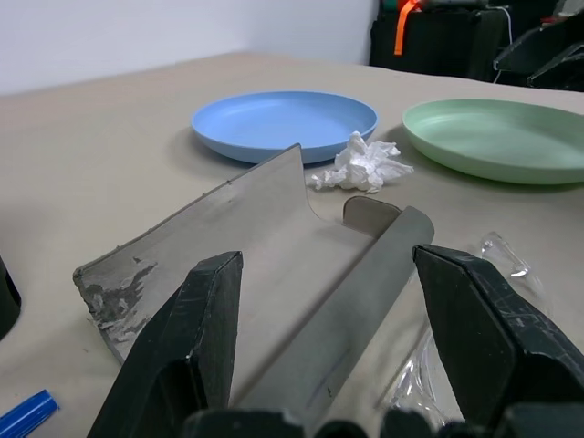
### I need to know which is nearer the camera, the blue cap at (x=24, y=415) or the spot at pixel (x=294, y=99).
the blue cap at (x=24, y=415)

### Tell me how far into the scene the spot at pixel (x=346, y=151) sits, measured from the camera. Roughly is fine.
about 11 in

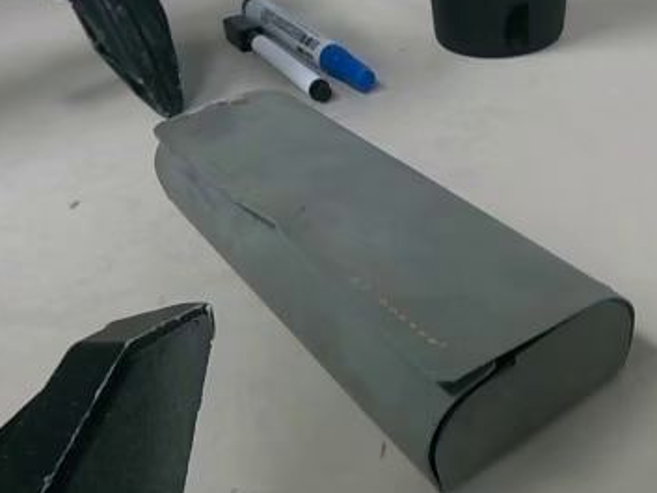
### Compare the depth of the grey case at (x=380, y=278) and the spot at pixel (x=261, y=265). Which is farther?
the spot at pixel (x=261, y=265)

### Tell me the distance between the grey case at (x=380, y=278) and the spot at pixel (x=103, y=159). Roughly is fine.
about 6 in

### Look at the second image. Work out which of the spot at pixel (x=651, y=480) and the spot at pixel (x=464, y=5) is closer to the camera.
the spot at pixel (x=651, y=480)

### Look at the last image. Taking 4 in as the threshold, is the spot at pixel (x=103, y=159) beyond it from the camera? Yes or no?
yes

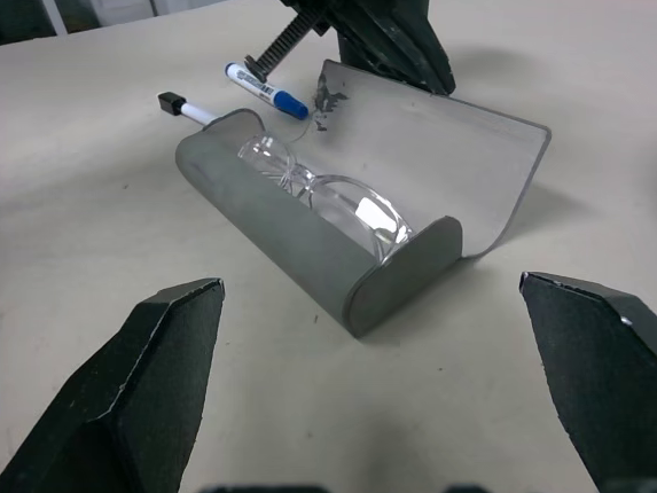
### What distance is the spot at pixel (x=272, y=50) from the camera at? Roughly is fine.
about 9 in

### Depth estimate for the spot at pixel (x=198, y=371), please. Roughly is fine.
about 4 in

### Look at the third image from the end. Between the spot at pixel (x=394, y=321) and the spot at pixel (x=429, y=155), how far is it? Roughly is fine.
about 7 in

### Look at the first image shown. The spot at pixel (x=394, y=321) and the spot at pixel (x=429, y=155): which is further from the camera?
the spot at pixel (x=429, y=155)

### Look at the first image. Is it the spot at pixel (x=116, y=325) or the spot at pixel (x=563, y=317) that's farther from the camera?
the spot at pixel (x=563, y=317)

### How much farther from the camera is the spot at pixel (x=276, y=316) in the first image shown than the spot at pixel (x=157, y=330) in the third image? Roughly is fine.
4 in

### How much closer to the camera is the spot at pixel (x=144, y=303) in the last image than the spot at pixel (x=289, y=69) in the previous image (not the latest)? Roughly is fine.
9 in

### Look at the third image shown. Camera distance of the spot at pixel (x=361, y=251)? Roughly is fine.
about 6 in

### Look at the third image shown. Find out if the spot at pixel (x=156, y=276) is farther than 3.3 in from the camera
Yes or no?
yes

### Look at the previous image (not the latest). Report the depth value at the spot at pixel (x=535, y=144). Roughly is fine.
about 10 in

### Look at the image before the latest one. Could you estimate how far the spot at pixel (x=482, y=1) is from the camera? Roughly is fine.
about 11 in

